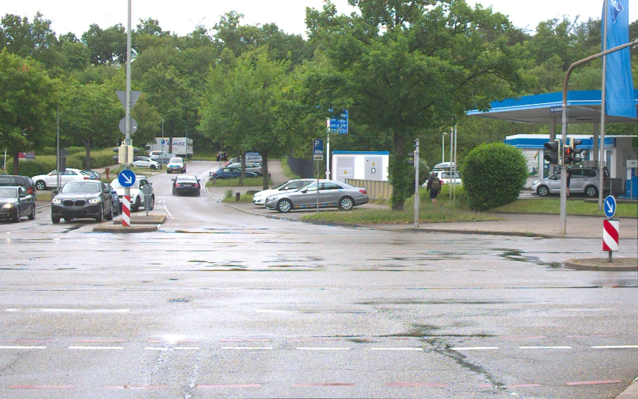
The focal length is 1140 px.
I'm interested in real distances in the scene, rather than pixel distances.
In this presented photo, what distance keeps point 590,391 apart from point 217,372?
297cm

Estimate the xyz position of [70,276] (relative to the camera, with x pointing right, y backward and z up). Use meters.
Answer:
(-4.03, -18.61, -1.31)

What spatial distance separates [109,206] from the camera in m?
42.3

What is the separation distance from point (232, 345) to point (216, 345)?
0.15 m

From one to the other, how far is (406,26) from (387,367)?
35.1 metres

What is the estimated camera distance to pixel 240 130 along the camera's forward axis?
222 ft

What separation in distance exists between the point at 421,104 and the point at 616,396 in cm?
3518

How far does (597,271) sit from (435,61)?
67.1 ft

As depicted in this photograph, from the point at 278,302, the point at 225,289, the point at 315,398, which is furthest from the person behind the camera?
the point at 225,289

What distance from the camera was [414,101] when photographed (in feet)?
143

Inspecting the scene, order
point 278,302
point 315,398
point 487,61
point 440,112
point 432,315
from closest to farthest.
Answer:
point 315,398
point 432,315
point 278,302
point 487,61
point 440,112

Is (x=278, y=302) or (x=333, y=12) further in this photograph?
(x=333, y=12)

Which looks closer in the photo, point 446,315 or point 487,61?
point 446,315

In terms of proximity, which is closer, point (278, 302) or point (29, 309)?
point (29, 309)

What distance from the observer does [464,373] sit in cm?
944

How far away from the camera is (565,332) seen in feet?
40.2

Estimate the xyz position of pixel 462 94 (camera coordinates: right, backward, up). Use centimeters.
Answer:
(562, -4384, 386)

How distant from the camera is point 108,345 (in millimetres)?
10869

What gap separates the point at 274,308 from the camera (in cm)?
1413

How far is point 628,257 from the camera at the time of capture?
81.4 feet

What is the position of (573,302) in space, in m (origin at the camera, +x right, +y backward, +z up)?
(3.44, -15.28, -1.43)

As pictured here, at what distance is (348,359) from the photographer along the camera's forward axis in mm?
10105

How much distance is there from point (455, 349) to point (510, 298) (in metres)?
5.08
